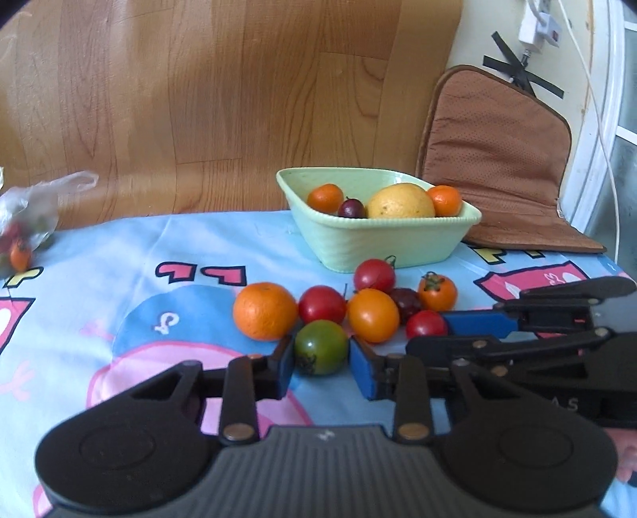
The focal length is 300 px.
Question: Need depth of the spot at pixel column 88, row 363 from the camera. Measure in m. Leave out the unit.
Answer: 0.135

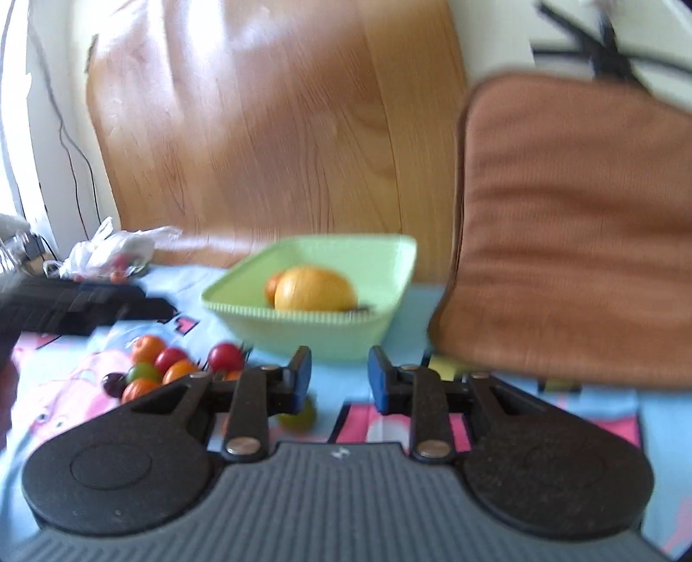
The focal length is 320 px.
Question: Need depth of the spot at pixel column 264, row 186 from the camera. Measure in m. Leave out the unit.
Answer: 0.429

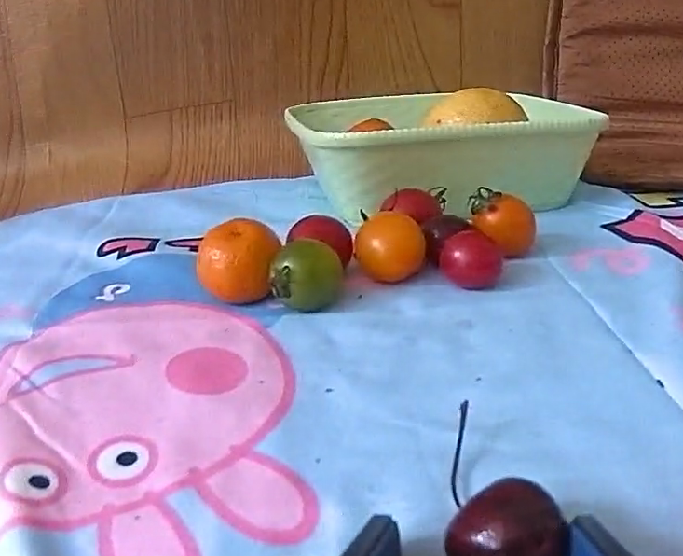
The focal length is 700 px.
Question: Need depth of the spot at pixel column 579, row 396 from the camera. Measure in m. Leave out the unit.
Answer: 0.213

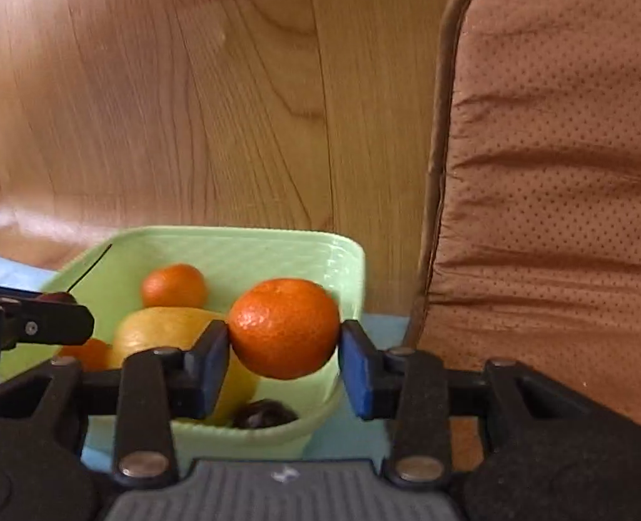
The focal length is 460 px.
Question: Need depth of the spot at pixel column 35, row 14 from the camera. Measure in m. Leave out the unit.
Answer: 0.283

